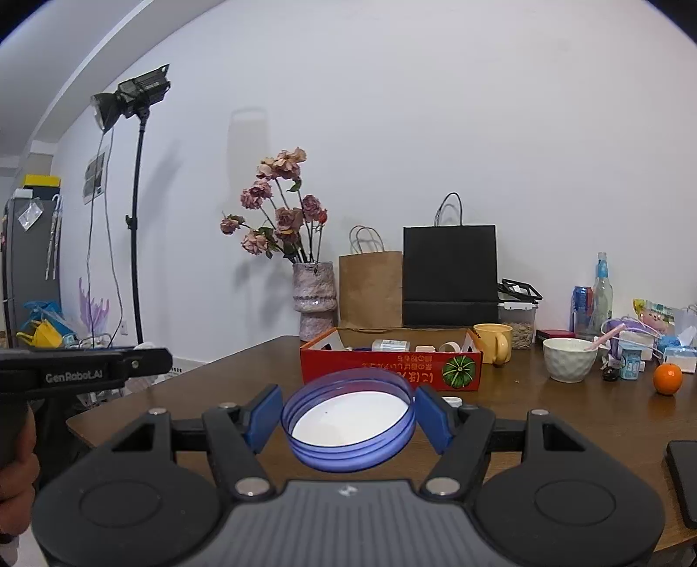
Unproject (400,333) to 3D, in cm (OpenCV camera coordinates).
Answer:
(12.2, 4.5, 76.9)

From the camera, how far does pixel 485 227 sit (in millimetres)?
765

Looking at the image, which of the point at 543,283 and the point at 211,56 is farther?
the point at 211,56

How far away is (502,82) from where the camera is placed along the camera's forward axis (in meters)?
0.755

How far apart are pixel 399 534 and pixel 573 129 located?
1.128 metres

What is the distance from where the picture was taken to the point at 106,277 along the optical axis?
5.156 feet

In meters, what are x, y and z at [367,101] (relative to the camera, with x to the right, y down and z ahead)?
(0.061, -0.718, 0.923)

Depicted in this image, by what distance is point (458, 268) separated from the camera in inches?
31.64

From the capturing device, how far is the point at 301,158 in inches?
29.02

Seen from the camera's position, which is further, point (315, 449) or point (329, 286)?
point (329, 286)

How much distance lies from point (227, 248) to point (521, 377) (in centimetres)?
110.1

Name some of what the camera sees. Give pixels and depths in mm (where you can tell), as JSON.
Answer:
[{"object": "larger translucent blue lid", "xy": [349, 419], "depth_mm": 142}, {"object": "white bowl", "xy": [569, 360], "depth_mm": 490}, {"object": "light stand", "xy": [133, 221], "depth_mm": 912}, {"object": "red box", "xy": [392, 371]}, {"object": "brown table", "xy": [566, 404], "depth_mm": 421}, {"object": "yellow mug", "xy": [495, 343], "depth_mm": 663}]

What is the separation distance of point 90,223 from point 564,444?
2.472 metres

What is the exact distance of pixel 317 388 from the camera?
0.158 m

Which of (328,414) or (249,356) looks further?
(249,356)

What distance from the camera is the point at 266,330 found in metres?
1.178

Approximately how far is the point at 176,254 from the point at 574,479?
1.543 metres

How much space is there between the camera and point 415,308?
0.858 meters
